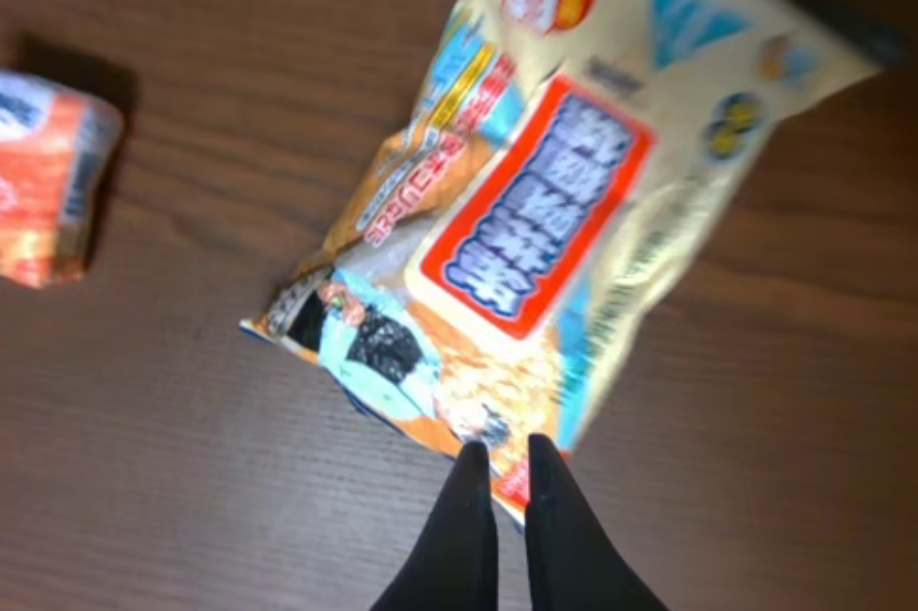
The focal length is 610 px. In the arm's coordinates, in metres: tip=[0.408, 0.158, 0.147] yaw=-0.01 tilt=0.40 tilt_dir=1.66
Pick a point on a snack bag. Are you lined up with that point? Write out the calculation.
Snack bag: pixel (23, 134)
Spot straight below the gripper: (507, 368)
Offset right in the image ≈ -0.175 m
Offset up in the image ≈ 0.078 m
Image right, in the arm's axes = (cos(yaw), sin(yaw)) = (cos(-0.01), sin(-0.01)) = (1.000, -0.010)
Image up, in the arm's axes = (-sin(yaw), cos(yaw)) = (0.010, 1.000)
Move = offset right × image right + offset up × image up = -0.175 × (1.000, -0.010) + 0.078 × (0.010, 1.000) = (-0.174, 0.080) m
Goal = tip + move = (0.408, 0.158) + (-0.174, 0.080) = (0.234, 0.238) m
Distance to move = √((-0.174)² + 0.080²) = 0.192 m
Lined up (within 0.02 m)? 0.192 ≥ 0.02, so no
